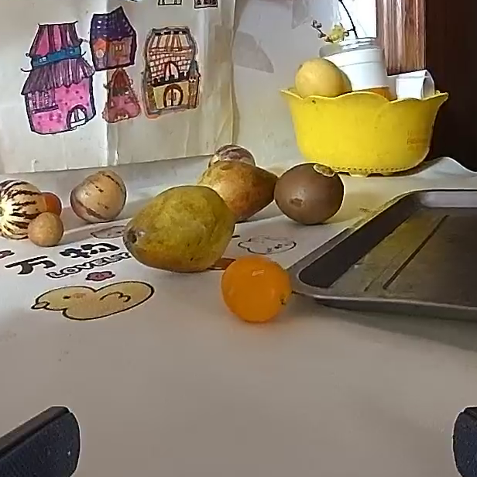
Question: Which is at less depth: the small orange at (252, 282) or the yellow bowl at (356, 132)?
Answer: The small orange is closer to the camera.

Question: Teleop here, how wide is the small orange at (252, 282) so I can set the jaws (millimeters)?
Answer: Something like 35 mm.

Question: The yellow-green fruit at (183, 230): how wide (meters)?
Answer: Something like 0.061 m.

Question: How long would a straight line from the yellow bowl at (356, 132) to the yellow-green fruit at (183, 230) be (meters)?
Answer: Somewhere around 0.358 m.

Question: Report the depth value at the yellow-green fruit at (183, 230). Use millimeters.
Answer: It's about 344 mm away.

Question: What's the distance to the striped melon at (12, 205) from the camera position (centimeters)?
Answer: I'd say 42.6 cm.

